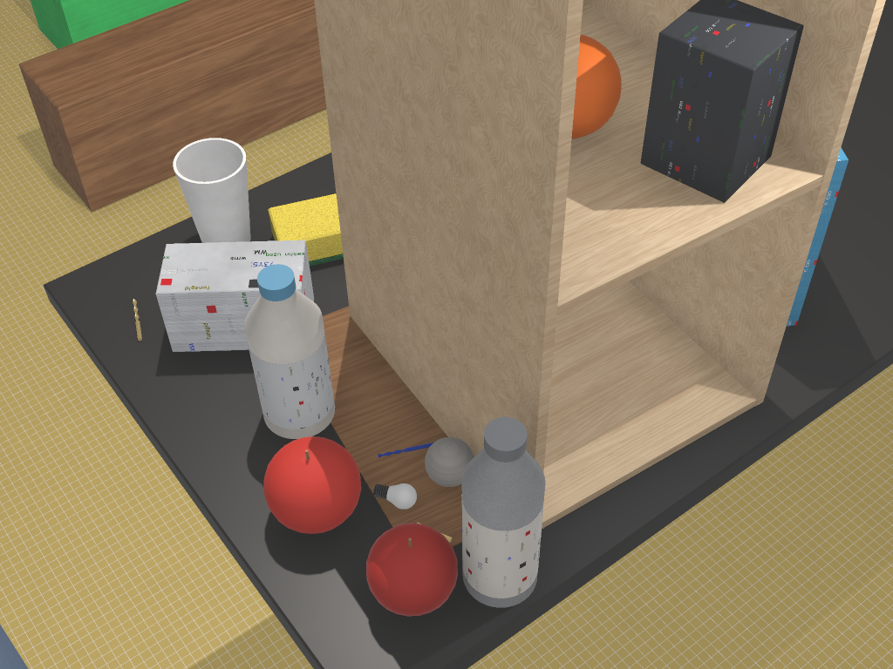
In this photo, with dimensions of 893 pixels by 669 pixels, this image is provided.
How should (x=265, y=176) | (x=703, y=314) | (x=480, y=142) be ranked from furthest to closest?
(x=265, y=176) → (x=703, y=314) → (x=480, y=142)

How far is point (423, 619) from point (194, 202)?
0.486 metres

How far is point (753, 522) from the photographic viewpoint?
1872 millimetres

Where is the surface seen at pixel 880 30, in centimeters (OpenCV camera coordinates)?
(55.9, -39.2, 145.0)

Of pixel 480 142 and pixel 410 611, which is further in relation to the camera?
pixel 410 611

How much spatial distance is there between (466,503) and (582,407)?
23.6cm

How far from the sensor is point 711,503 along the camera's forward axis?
1.898 m

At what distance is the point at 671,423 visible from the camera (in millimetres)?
1010

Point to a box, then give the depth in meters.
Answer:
[719, 94], 0.759 meters

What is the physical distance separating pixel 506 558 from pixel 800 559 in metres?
1.128

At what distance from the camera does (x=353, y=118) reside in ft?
2.926

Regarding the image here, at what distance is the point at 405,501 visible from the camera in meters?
0.949

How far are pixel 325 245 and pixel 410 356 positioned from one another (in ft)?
0.665

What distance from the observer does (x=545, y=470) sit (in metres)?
0.977

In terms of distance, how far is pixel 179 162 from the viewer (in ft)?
3.700

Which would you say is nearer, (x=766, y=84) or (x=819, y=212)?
(x=766, y=84)

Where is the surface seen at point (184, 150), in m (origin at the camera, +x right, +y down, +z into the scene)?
(-0.264, -0.186, 1.133)

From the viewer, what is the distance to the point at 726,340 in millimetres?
1029
